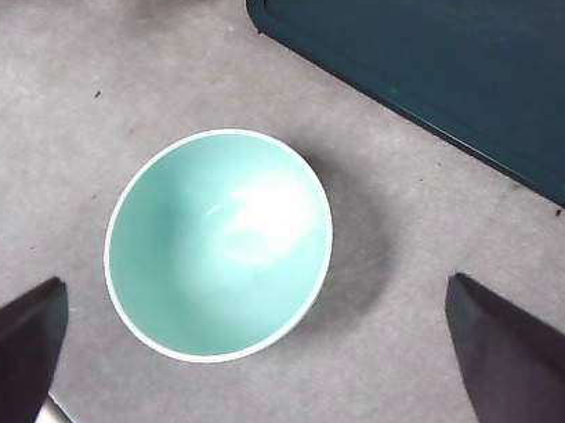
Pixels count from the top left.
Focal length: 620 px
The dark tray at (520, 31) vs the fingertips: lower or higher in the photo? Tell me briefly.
In the photo, the dark tray at (520, 31) appears higher than the fingertips.
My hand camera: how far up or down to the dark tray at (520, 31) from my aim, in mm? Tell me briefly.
Looks like 1 mm up.
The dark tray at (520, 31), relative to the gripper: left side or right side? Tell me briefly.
My answer: right.
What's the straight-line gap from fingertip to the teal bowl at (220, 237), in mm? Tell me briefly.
About 251 mm from the teal bowl at (220, 237).
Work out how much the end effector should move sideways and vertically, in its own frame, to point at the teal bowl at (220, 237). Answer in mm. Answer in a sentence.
Shift 22 mm left and 113 mm down.
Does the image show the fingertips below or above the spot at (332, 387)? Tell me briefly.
In the image, the fingertips are above the spot at (332, 387).
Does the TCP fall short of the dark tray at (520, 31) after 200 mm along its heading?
yep
